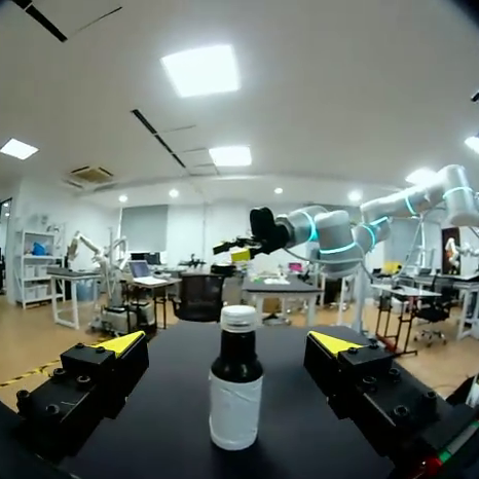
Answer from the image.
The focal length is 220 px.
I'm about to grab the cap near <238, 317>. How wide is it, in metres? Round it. Probably around 0.04 m.
